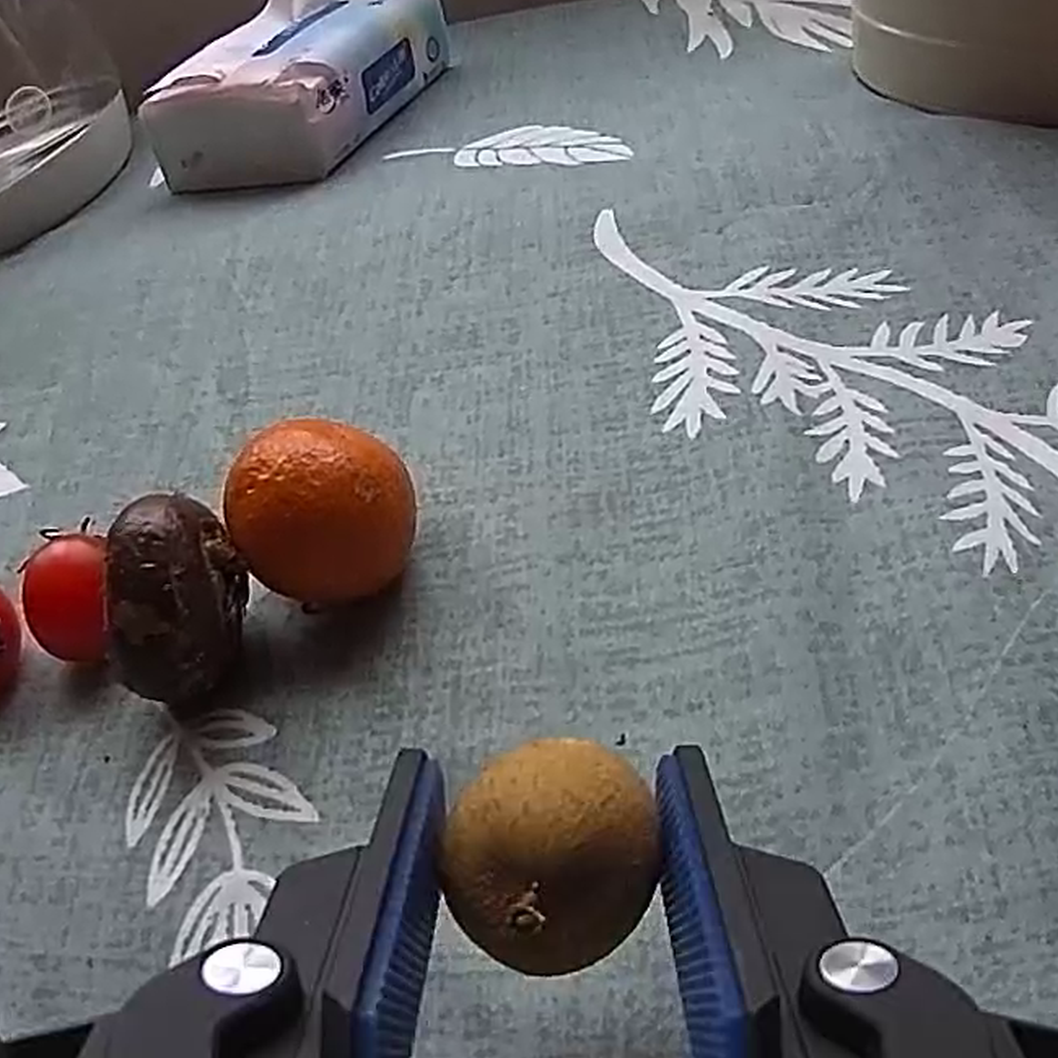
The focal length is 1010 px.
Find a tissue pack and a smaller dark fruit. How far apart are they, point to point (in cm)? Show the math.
Tissue pack: at (300, 77), depth ~ 36.9 cm
Smaller dark fruit: at (178, 598), depth ~ 18.1 cm
Gap in the image plane ~ 19.7 cm
Depth gap = 36.9 - 18.1 = 18.8 cm
Total distance = sqrt(gap in the image plane**2 + depth gap**2) = sqrt(19.7**2 + 18.8**2) = 27.2 cm
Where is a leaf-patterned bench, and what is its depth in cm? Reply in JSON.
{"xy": [886, 590], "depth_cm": 17.8}
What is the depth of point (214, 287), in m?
0.32
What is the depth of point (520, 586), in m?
0.20
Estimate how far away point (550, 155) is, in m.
0.34
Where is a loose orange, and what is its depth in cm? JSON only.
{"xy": [319, 511], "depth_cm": 18.9}
